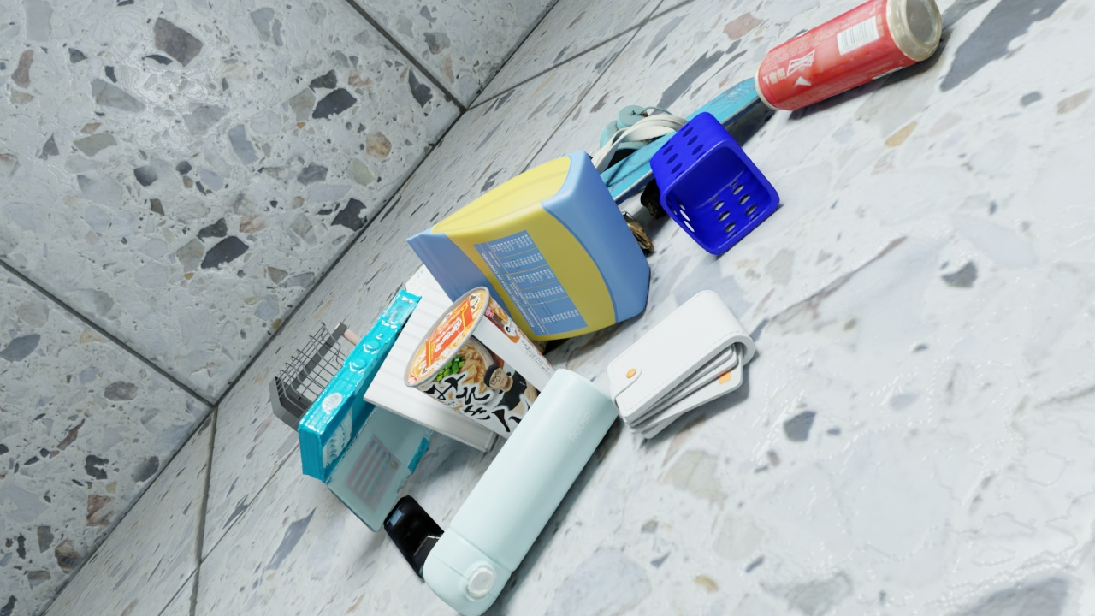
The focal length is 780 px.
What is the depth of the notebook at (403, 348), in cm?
88.3
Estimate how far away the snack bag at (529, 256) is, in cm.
80.0
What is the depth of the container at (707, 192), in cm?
74.7
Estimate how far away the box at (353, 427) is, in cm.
90.0
